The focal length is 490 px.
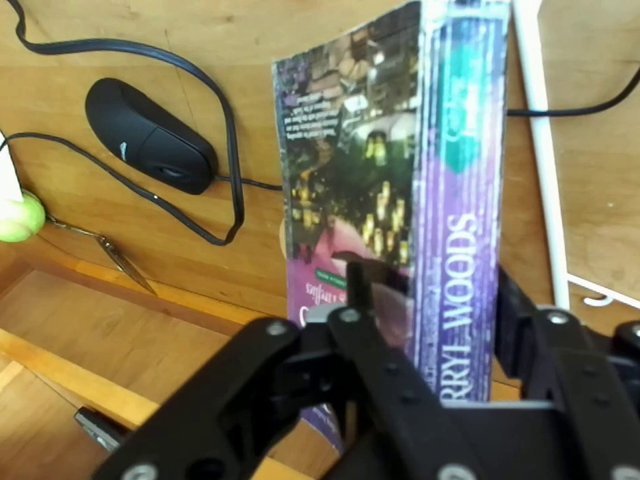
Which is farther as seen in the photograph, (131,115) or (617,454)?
(131,115)

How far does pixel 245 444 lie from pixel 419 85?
0.322ft

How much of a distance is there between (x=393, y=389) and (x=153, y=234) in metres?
0.439

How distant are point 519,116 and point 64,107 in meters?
0.353

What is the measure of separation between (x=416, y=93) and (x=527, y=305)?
66 mm

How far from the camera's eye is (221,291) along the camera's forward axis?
511 mm

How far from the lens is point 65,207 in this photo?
55.2 centimetres

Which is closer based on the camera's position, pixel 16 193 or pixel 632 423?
pixel 632 423

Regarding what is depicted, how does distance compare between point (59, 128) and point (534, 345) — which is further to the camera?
point (59, 128)

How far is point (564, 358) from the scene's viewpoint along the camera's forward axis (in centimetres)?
9.9

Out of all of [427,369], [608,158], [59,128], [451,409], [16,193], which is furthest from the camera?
[16,193]

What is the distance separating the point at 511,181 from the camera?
24.2 centimetres

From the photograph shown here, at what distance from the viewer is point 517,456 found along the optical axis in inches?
3.24

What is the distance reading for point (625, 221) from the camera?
226 millimetres

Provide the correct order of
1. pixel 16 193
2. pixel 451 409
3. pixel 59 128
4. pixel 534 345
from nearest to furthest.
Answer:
pixel 451 409
pixel 534 345
pixel 59 128
pixel 16 193

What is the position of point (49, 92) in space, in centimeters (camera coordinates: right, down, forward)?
(-21.6, -11.8, 39.7)

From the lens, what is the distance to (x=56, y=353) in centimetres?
60.3

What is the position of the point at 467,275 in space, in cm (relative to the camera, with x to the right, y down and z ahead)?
(4.3, 1.0, 14.2)

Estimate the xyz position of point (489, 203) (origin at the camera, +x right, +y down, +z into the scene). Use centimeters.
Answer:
(4.8, -1.0, 13.8)

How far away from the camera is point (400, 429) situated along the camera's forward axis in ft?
0.257

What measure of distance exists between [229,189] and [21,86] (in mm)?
206

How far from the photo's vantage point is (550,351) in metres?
0.103

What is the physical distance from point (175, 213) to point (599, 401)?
0.379 meters
